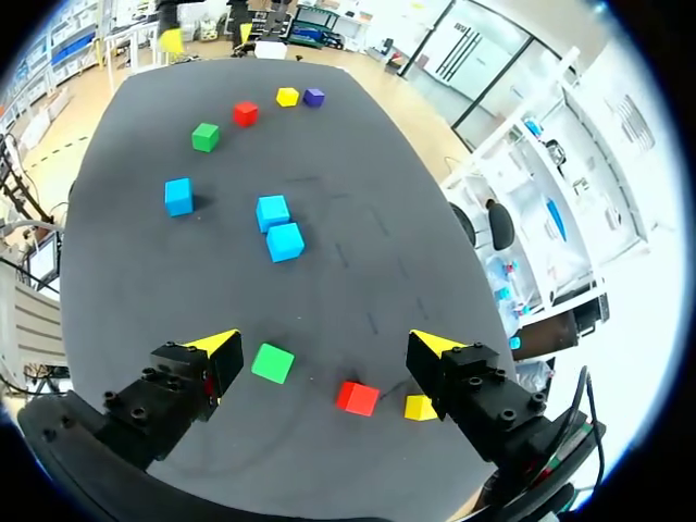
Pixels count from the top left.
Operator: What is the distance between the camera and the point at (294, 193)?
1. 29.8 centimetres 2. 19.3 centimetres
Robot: 1. 29.8 centimetres
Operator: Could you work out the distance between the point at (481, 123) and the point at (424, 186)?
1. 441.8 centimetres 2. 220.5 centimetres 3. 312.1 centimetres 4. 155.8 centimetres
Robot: 3. 312.1 centimetres
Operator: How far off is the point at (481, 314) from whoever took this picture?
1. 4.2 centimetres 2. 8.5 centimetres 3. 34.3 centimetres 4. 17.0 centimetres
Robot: 3. 34.3 centimetres
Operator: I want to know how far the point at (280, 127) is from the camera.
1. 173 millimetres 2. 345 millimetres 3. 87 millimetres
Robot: 2. 345 millimetres
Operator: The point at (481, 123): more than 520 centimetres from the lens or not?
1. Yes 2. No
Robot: 2. No
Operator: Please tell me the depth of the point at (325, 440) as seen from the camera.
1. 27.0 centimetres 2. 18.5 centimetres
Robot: 2. 18.5 centimetres
